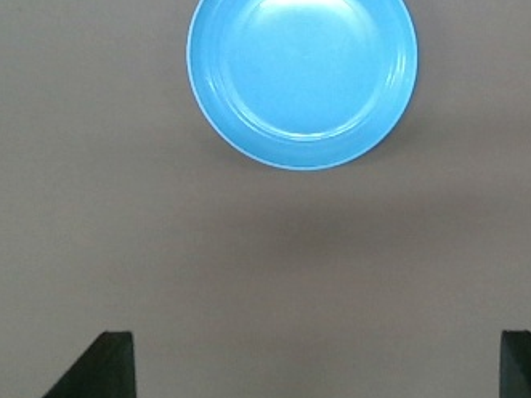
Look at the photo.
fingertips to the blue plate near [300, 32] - 0.410 metres
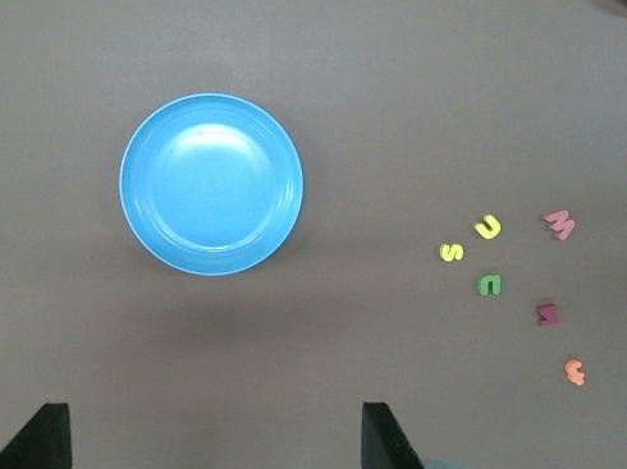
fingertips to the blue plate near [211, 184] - 0.407 metres
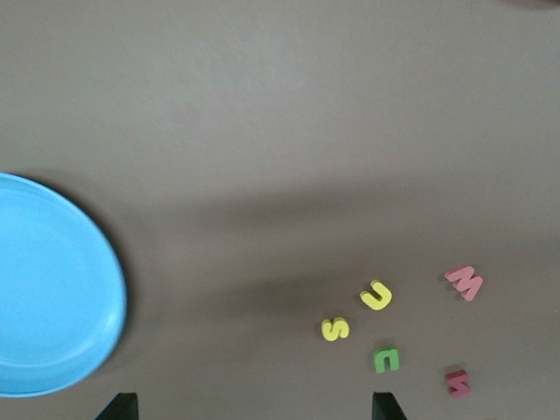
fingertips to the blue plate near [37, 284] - 0.272 metres
